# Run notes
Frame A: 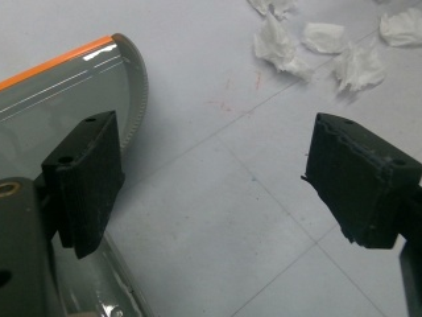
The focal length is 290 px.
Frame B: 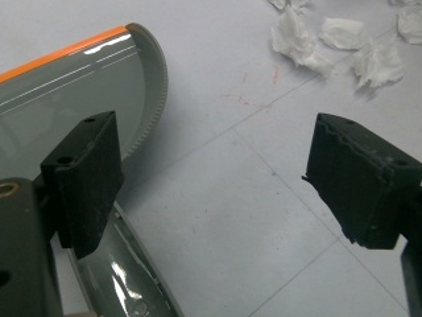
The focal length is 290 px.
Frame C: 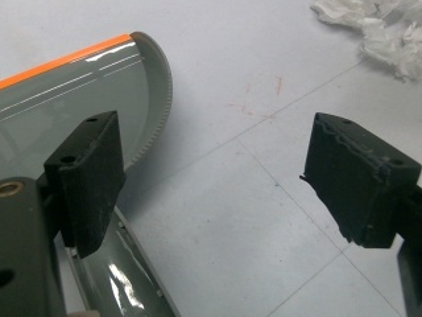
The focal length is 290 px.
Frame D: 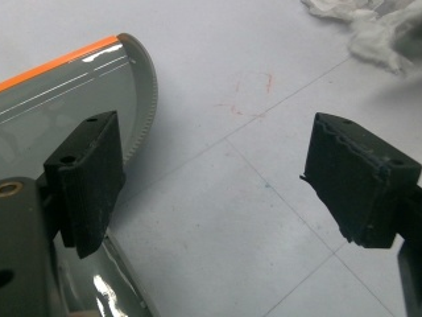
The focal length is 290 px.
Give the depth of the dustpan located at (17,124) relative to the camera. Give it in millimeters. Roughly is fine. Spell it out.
one hundred ninety-four millimetres
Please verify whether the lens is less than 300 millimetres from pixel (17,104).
yes
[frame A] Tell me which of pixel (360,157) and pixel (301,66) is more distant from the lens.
pixel (301,66)
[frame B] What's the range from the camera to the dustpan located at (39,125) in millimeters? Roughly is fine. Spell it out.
one hundred eighty-nine millimetres
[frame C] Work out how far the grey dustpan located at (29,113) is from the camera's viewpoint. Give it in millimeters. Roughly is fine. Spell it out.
one hundred ninety-nine millimetres
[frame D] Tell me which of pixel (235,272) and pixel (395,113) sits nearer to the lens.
pixel (235,272)
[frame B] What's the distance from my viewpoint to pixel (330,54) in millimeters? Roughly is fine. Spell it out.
two hundred twenty-eight millimetres
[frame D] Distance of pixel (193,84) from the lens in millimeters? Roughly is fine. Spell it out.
two hundred fifteen millimetres
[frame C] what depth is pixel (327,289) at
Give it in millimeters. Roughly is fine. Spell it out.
one hundred forty-six millimetres
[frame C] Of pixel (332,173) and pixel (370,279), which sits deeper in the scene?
pixel (370,279)
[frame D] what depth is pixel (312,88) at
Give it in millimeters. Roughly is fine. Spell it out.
two hundred eleven millimetres
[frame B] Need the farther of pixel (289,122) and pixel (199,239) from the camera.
pixel (289,122)
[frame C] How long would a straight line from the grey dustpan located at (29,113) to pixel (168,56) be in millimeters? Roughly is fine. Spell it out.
one hundred fifteen millimetres
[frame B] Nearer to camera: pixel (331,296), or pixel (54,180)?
pixel (54,180)
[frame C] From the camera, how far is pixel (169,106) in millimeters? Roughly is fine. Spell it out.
one hundred sixty-seven millimetres
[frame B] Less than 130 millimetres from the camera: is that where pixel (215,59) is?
no
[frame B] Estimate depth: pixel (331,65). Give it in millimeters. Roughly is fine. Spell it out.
two hundred fifteen millimetres
